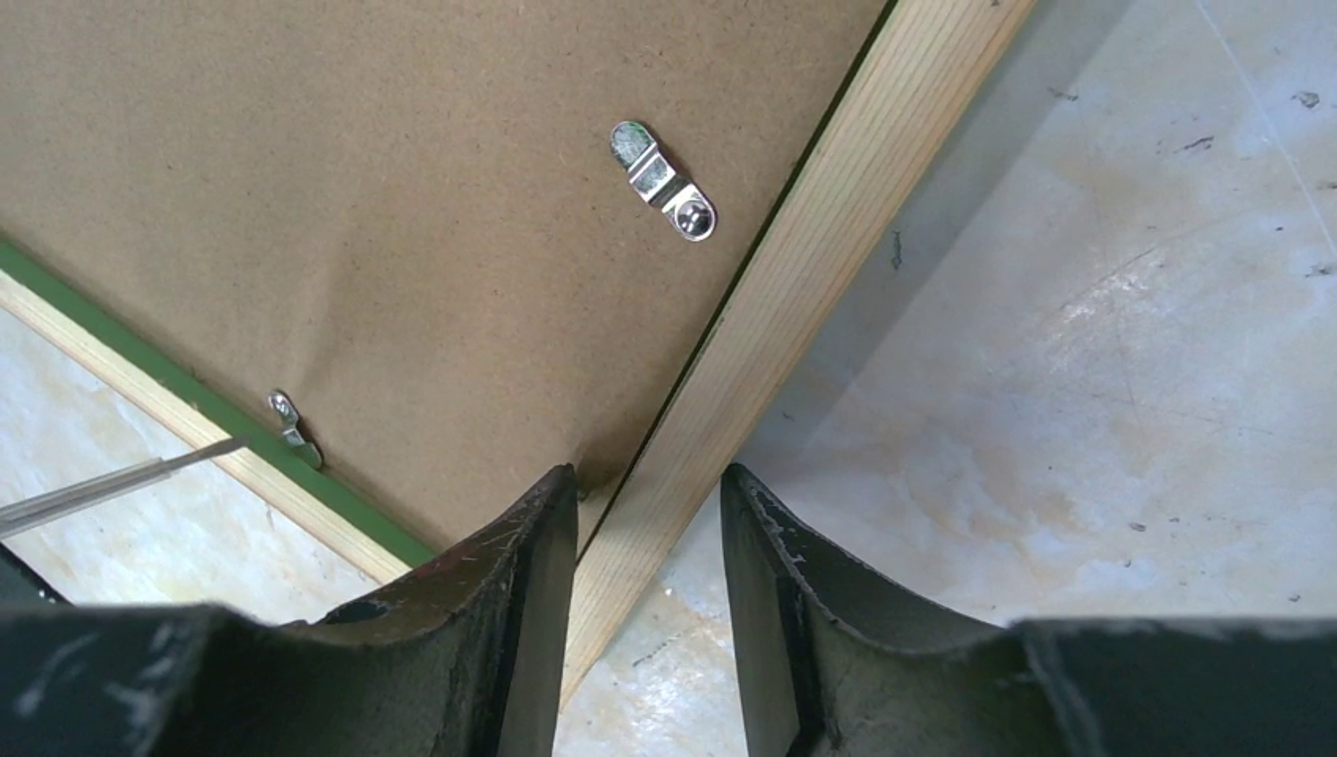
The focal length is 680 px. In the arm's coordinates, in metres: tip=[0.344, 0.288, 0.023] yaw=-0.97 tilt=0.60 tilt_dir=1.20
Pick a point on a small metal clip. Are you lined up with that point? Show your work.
Small metal clip: at (661, 185)
Spot straight below the gripper: (651, 477)
Offset right in the picture ≈ 0.004 m
Offset up in the picture ≈ 0.061 m
Picture right, in the arm's axes = (cos(yaw), sin(yaw)) = (cos(-0.97), sin(-0.97)) = (0.565, -0.825)
Picture up, in the arm's axes = (-sin(yaw), cos(yaw)) = (0.825, 0.565)
Move = offset right × picture right + offset up × picture up = 0.004 × (0.565, -0.825) + 0.061 × (0.825, 0.565) = (0.053, 0.031) m
Target = tip + move = (0.344, 0.288) + (0.053, 0.031) = (0.397, 0.319) m
Distance to move = √(0.053² + 0.031²) = 0.061 m
Lined up (within 0.02 m)? 0.061 ≥ 0.02, so no
